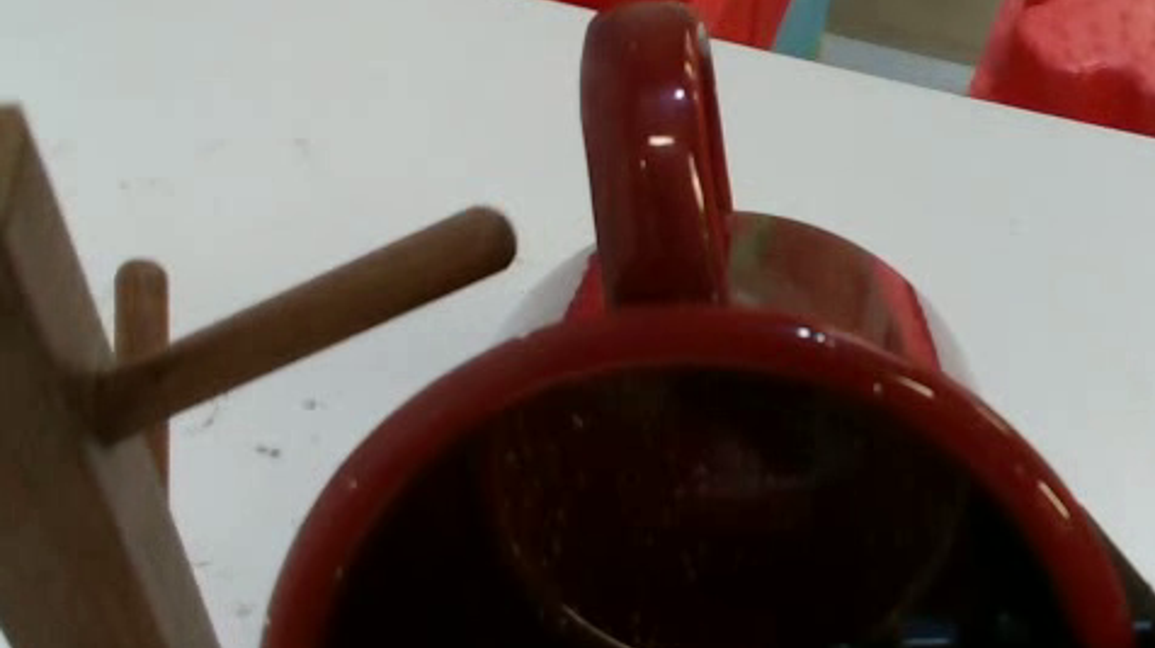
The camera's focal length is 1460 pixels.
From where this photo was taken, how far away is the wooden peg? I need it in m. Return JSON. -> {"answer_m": 0.201}
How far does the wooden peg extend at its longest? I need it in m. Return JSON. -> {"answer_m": 0.065}
